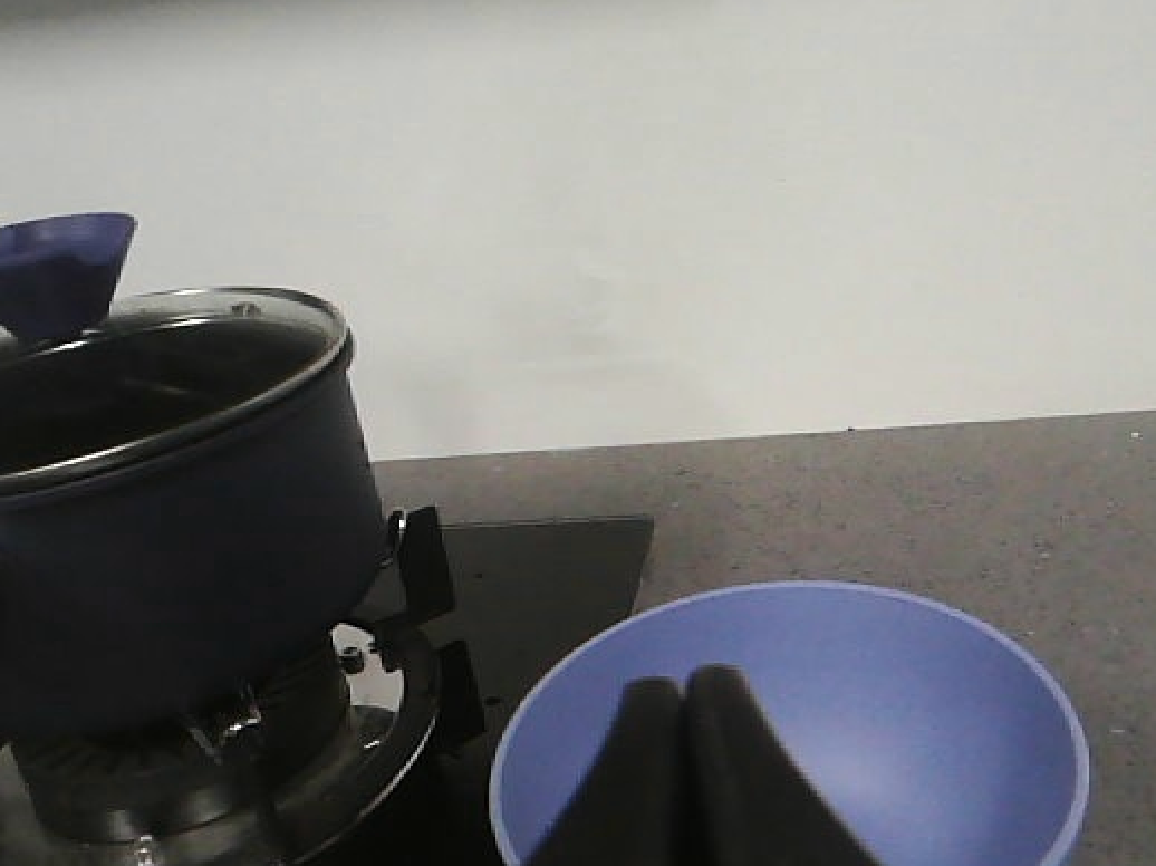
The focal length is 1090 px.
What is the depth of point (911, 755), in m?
0.34
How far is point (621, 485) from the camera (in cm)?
59.7
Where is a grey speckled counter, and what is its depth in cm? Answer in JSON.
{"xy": [1125, 525], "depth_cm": 50.4}
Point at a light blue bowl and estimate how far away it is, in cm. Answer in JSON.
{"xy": [858, 726], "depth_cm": 34.8}
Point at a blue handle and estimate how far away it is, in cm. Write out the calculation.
Pixel: (52, 264)
Endpoints: (50, 217), (50, 344)
Span in the image = 344 − 217 = 127 px
Physical span ≈ 4.2 cm
Distance from the camera = focal length × physical span / span in the image = 1090 × 4.2 / 127 = 36.0 cm
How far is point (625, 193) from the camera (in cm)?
59.3
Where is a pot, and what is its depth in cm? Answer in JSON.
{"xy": [155, 534], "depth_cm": 29.7}
